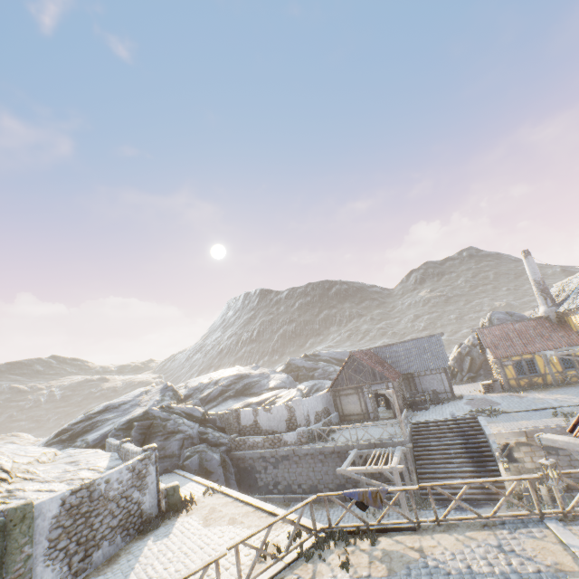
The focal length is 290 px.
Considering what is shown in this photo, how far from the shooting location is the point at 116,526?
465 inches

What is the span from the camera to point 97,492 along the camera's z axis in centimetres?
1145

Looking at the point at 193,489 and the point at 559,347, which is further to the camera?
the point at 559,347

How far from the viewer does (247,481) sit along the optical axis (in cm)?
2228

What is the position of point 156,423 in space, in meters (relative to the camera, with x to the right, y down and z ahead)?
(-10.79, 10.94, 23.58)

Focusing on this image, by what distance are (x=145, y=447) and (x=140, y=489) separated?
1.84m

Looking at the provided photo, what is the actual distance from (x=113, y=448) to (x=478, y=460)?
24562 mm

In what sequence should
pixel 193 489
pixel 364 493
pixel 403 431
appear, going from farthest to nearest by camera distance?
pixel 403 431, pixel 193 489, pixel 364 493

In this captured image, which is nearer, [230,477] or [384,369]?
[230,477]

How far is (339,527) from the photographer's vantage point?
9922mm

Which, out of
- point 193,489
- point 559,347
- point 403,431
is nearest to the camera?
point 193,489

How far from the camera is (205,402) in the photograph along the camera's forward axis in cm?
3325

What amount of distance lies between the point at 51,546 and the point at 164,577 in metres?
3.93

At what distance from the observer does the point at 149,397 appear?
3017 centimetres

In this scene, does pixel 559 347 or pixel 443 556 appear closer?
pixel 443 556

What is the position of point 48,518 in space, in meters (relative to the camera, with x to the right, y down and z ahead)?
(-8.09, 7.70, 9.72)

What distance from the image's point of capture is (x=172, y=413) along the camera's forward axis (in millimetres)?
25016

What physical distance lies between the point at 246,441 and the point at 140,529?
36.5 feet

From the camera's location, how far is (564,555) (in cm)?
714

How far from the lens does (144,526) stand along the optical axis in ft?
42.7

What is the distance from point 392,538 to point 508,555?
3.06 meters

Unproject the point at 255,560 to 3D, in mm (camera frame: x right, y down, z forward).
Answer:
(-982, 7846, 8383)

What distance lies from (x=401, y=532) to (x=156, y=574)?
8.15m
